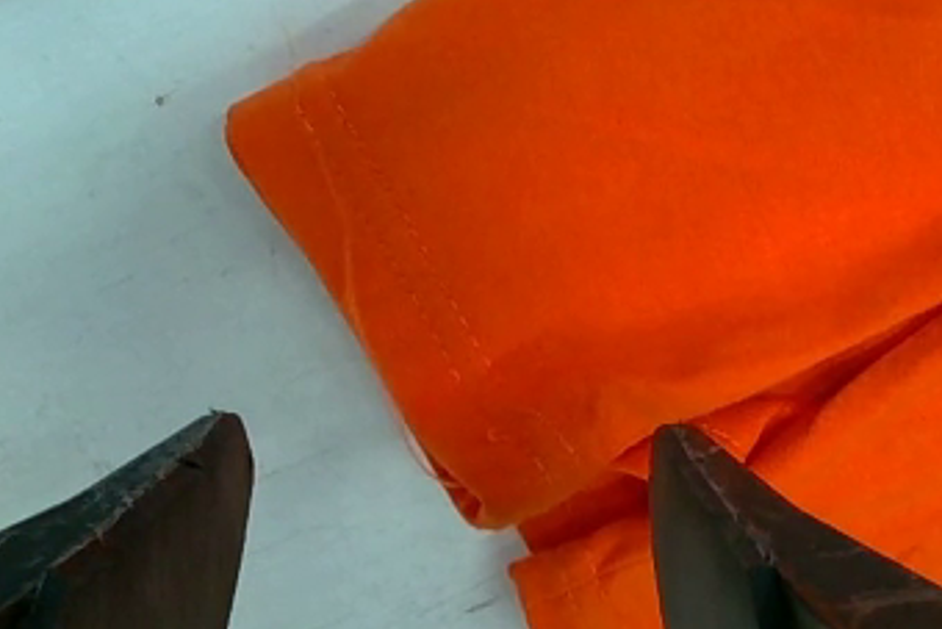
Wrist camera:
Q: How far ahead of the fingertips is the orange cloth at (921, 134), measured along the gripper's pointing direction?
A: About 7.1 cm.
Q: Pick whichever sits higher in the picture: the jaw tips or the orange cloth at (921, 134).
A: In the picture, the orange cloth at (921, 134) appears higher than the jaw tips.
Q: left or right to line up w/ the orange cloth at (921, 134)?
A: I'm going with right.
